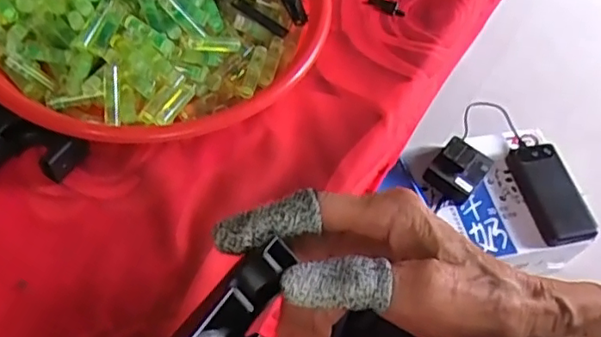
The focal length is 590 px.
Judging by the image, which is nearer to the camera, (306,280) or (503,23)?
(306,280)

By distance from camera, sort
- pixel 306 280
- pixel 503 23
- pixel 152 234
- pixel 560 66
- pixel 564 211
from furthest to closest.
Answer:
pixel 560 66, pixel 503 23, pixel 564 211, pixel 152 234, pixel 306 280

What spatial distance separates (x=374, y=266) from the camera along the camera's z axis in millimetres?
252

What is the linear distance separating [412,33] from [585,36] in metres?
0.916

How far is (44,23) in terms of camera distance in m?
0.394

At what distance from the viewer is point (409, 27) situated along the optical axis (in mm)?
454

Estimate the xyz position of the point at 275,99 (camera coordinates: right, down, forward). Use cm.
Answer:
(-1.7, -4.7, 40.3)

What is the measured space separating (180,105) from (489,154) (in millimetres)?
637

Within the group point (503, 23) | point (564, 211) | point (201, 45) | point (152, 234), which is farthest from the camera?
point (503, 23)

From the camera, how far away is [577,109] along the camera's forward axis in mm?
1347

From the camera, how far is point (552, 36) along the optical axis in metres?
1.174

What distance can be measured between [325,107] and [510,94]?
0.955m

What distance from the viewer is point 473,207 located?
849 mm

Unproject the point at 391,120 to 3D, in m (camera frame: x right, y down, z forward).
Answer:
(0.063, -0.033, 0.414)

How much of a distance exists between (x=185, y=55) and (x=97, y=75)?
59mm

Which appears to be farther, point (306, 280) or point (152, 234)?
point (152, 234)

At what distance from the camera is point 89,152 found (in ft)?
1.248

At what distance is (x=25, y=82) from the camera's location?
0.387 metres

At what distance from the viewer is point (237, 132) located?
389 millimetres

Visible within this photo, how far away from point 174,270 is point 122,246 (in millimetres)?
35

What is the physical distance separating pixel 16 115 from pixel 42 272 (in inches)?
3.85

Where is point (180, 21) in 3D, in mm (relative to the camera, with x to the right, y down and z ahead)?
(-81, -100, 401)

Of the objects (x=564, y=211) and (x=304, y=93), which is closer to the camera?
(x=304, y=93)
